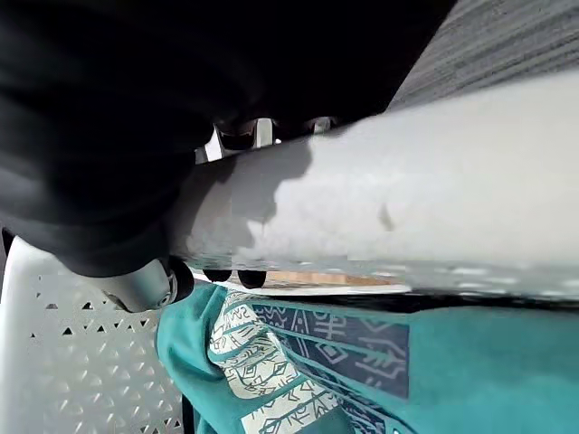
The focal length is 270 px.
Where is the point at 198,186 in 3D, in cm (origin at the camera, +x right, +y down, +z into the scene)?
(-2.3, -1.2, 7.6)

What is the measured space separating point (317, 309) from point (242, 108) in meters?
0.084

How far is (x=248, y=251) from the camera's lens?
74 millimetres

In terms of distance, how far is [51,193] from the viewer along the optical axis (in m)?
0.046

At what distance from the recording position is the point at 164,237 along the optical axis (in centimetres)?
7.6

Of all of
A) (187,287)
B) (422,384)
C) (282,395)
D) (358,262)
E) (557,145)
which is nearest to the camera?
(557,145)

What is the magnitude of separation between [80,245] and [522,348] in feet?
0.333

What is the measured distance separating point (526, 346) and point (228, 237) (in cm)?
7.7

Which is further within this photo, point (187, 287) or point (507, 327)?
point (187, 287)

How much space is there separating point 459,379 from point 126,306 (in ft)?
0.328

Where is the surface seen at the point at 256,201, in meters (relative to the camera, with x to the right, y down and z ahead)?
(-0.006, -0.007, 0.067)

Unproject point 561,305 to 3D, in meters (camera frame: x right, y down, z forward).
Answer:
(0.065, 0.018, 0.062)

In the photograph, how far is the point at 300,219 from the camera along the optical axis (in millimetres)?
61

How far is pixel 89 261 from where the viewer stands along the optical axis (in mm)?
61

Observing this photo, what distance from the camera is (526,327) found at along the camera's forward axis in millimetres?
63

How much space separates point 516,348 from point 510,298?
0.040ft

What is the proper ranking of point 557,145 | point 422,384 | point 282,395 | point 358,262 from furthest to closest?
point 282,395, point 422,384, point 358,262, point 557,145

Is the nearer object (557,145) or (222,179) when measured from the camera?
(557,145)

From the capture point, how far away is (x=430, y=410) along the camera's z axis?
3.25 inches

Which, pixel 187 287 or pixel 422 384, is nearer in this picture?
pixel 422 384

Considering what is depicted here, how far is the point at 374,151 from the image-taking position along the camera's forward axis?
51 mm

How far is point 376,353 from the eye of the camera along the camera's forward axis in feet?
0.307

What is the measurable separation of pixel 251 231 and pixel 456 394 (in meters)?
0.070
